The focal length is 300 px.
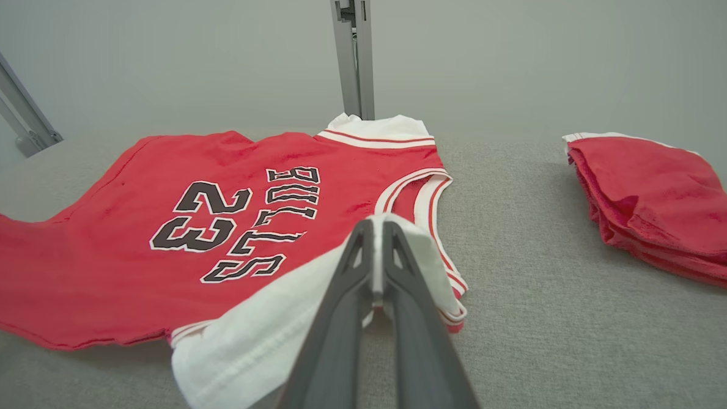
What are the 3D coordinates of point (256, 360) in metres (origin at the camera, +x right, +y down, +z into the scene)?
(-0.041, 0.060, 0.116)

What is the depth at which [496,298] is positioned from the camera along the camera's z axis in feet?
0.730

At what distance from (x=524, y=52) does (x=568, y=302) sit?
58.5cm

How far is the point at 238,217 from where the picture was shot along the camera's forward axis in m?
0.300

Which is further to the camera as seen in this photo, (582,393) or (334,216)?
(334,216)

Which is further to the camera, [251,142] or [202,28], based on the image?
[202,28]

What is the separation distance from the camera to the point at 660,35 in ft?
1.825

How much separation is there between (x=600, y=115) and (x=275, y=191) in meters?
0.746

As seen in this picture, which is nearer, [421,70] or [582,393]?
[582,393]

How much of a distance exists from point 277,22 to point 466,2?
1.288 feet

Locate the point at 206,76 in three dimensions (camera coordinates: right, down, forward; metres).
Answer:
(-0.393, -0.319, 0.749)

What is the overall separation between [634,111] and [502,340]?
0.748 m

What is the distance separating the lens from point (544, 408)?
0.171m

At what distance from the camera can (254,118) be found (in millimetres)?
805

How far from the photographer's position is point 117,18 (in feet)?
2.251

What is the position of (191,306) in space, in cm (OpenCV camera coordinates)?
(-12.3, 7.3, 21.4)

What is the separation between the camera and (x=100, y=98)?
83.1cm

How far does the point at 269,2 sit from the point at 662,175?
71.5cm

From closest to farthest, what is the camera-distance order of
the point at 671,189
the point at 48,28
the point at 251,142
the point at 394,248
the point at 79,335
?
the point at 394,248, the point at 79,335, the point at 671,189, the point at 251,142, the point at 48,28

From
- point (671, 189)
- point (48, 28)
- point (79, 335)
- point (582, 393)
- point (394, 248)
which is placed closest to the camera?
point (394, 248)

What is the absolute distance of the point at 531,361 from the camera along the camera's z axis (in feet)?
0.623

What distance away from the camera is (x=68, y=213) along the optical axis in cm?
32.4

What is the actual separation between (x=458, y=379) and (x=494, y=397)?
0.158 meters
